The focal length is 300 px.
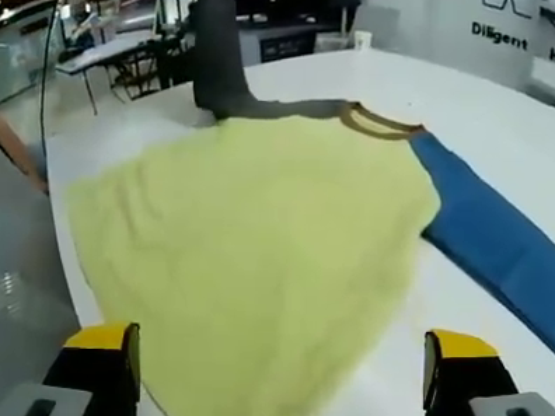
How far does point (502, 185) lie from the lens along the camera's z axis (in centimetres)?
29.4

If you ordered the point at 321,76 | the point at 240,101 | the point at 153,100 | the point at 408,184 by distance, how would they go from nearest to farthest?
the point at 408,184
the point at 240,101
the point at 153,100
the point at 321,76

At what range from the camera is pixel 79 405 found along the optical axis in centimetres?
5.1

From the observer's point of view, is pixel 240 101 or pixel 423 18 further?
pixel 423 18

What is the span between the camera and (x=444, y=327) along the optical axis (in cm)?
17.1

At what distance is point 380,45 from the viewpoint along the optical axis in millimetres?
2019

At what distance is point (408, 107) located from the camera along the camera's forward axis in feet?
1.619

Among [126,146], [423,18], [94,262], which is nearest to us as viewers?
[94,262]

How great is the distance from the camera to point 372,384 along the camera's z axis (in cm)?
14.7

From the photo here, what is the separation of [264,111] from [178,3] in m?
6.162

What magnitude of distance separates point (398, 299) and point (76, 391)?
0.196m

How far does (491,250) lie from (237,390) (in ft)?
0.775

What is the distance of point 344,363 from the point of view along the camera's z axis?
0.522ft

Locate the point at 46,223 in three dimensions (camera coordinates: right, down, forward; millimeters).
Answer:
(-280, 22, 282)

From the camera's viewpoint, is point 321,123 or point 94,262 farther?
point 321,123

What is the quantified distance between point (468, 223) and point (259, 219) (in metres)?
0.202

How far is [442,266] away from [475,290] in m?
0.036

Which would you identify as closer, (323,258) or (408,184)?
(323,258)

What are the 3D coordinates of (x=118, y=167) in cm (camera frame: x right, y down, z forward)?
(-21.2, -5.2, 35.3)

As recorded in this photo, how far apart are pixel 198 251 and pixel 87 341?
0.515 ft

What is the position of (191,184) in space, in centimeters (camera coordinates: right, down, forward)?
(-9.3, -2.5, 31.2)

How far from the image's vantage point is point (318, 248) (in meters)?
0.235

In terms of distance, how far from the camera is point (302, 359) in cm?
16.3
